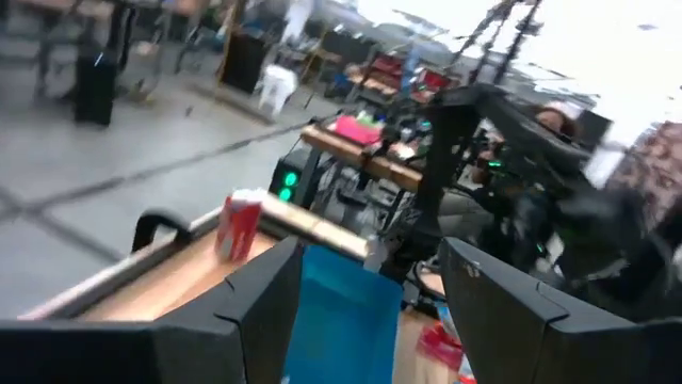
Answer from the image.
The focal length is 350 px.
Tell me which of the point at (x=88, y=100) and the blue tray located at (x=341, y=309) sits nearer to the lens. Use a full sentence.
Out of the point at (x=88, y=100) and the blue tray located at (x=341, y=309), closest to the camera is the blue tray located at (x=341, y=309).
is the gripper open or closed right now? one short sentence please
the gripper is open, with a wide gap between its two fingers.
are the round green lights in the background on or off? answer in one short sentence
they're on and glowing green.
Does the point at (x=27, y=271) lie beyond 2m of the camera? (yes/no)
No
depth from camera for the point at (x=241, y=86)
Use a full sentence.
The camera depth at the point at (x=241, y=86) is 5.30m.
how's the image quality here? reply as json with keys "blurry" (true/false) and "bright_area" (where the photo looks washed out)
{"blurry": true, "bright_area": "upper right"}
